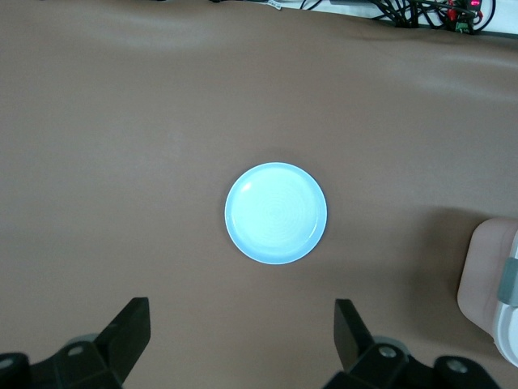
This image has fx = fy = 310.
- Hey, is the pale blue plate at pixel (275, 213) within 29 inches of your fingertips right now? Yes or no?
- Yes.
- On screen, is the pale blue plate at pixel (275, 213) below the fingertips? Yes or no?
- No.
